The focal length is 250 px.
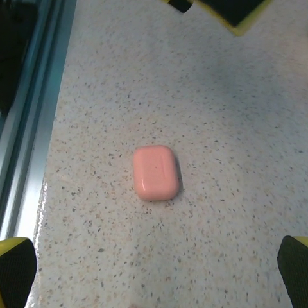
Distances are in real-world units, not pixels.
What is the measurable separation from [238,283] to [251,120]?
192 mm

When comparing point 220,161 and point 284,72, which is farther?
point 284,72

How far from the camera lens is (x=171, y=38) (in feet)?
1.259

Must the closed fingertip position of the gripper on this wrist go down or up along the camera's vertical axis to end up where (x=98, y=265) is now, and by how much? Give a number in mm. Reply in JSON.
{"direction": "down", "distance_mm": 64}

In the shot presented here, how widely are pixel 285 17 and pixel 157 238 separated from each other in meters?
0.443

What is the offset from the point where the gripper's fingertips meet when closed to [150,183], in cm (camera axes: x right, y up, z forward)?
(-0.4, 0.7, 15.1)

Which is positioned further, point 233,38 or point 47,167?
point 233,38

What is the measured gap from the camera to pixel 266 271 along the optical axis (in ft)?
0.765

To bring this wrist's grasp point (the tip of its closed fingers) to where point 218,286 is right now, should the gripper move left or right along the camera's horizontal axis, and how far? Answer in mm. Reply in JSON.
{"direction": "right", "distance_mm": 57}

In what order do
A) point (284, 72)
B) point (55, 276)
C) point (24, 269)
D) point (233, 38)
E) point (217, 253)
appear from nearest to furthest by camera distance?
1. point (24, 269)
2. point (55, 276)
3. point (217, 253)
4. point (284, 72)
5. point (233, 38)

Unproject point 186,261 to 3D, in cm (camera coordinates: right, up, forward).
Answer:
(3.0, -10.0, 23.1)

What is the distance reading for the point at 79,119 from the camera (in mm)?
296

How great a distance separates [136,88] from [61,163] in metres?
0.136

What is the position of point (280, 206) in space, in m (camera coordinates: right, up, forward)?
(0.134, -0.056, 0.266)

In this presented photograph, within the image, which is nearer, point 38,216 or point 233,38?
point 38,216

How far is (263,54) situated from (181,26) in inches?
5.29

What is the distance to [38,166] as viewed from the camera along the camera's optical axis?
0.265 m

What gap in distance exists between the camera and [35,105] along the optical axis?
1.000 feet

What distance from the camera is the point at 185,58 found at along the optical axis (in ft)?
1.195

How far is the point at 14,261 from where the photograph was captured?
0.080 m

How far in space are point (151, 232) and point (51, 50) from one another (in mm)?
284

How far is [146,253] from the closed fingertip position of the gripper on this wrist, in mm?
150

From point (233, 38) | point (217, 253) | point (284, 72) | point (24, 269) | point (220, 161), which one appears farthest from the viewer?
point (233, 38)

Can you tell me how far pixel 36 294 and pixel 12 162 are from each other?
13.4 cm

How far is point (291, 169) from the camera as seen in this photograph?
290 mm

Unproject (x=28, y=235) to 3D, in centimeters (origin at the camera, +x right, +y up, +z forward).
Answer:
(-11.7, -7.5, 23.1)

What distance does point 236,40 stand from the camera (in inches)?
15.59
